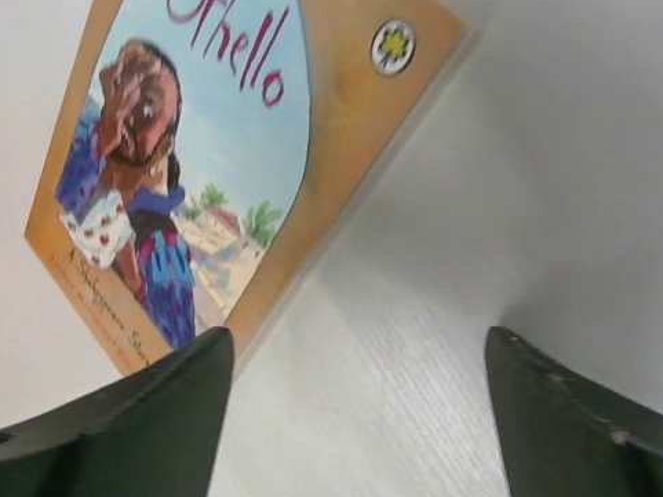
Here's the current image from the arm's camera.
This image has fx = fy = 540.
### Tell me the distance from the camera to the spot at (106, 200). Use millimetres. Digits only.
233

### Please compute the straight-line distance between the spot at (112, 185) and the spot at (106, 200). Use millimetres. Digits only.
9

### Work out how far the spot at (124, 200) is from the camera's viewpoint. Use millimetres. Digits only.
227

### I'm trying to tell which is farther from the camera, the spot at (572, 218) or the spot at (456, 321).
spot at (456, 321)

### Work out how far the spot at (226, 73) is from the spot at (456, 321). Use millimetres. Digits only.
110

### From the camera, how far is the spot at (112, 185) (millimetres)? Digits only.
228

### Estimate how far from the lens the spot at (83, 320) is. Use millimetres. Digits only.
263

